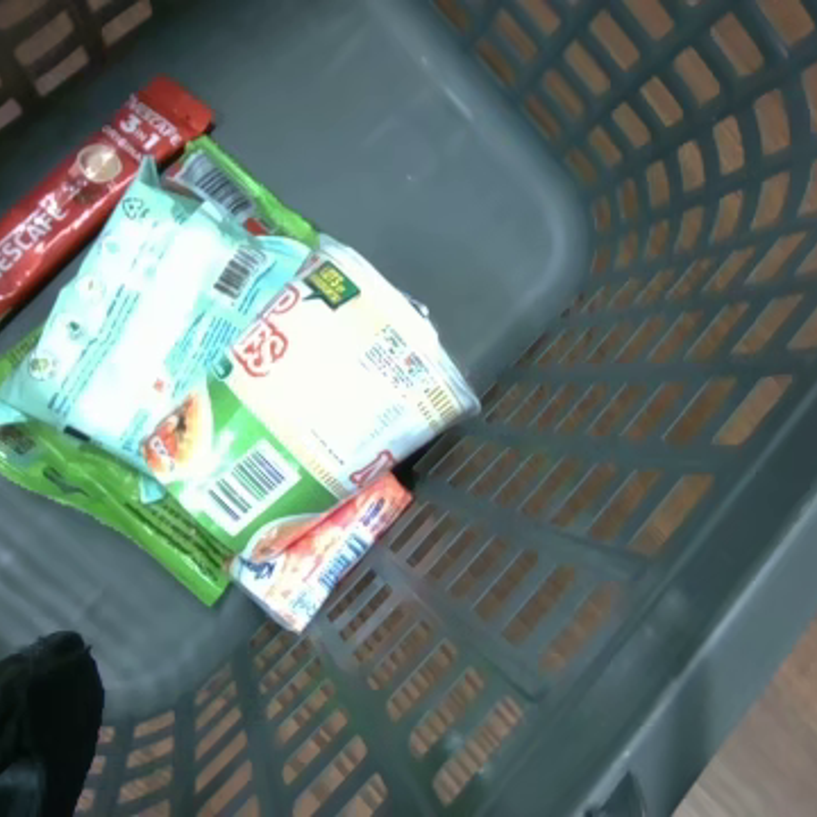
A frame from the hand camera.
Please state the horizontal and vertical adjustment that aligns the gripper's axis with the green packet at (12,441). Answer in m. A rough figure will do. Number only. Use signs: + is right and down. [-0.19, 0.07]
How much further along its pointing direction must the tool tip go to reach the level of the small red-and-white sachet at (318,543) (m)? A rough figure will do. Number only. 0.17
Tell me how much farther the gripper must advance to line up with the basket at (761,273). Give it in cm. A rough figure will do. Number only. 18
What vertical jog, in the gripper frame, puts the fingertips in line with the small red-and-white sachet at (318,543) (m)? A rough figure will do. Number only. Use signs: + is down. 0.11
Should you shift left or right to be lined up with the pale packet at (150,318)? left
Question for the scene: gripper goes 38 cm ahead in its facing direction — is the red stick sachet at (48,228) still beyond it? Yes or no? no
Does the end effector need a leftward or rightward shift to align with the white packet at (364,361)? left
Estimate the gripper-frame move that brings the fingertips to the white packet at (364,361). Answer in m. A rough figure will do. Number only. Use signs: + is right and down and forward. [-0.04, 0.03, 0.17]
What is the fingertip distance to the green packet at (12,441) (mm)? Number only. 283
